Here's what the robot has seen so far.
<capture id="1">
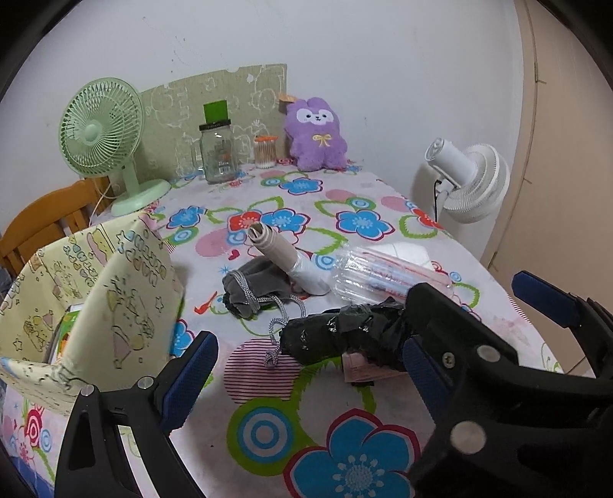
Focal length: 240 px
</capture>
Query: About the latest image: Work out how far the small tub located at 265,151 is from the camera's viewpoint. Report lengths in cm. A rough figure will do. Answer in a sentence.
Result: The image puts the small tub located at 265,151 at a depth of 52 cm.
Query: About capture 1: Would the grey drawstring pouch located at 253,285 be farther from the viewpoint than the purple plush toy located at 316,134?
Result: No.
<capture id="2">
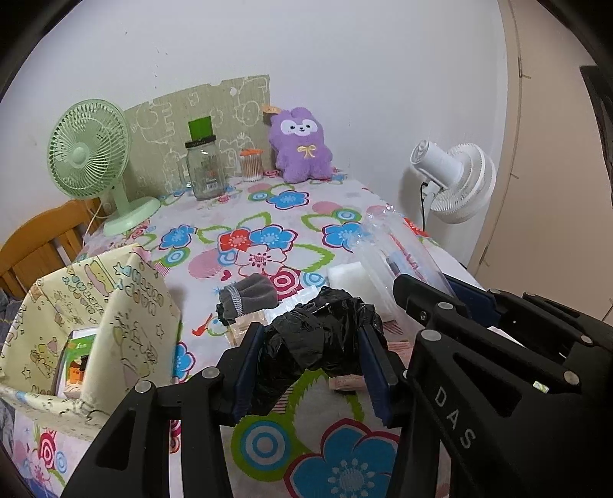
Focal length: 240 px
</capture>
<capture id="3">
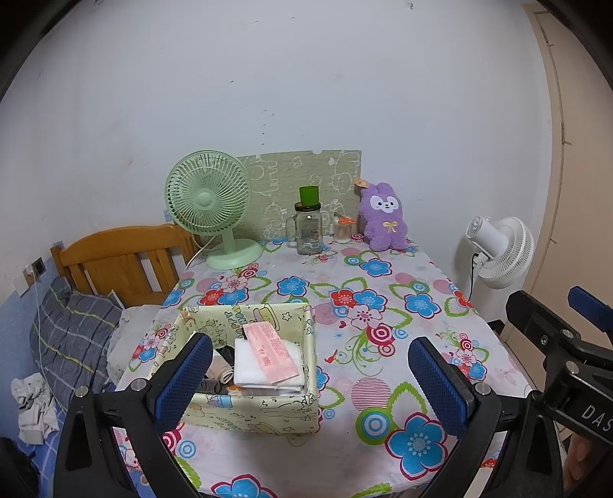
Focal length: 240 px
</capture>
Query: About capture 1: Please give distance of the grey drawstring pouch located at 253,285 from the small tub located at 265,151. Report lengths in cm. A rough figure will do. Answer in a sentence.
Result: The segment joining the grey drawstring pouch located at 253,285 and the small tub located at 265,151 has a length of 46 cm.
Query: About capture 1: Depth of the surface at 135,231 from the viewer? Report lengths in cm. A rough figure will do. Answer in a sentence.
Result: The surface at 135,231 has a depth from the camera of 14 cm.
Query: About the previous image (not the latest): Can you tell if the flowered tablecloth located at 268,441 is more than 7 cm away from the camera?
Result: Yes.
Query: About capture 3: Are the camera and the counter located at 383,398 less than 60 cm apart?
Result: Yes.
